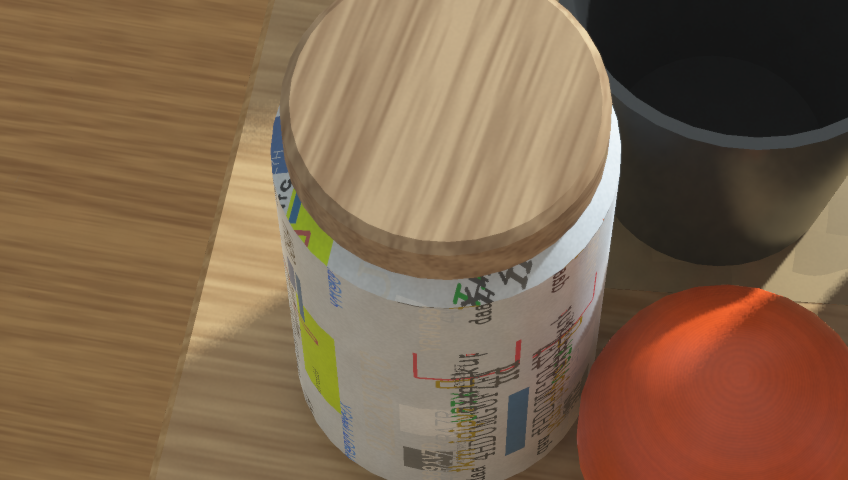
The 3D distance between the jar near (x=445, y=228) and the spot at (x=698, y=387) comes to 84 mm.
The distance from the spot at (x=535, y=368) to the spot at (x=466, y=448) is 37 mm.
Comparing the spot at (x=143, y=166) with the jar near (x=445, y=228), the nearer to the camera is the jar near (x=445, y=228).
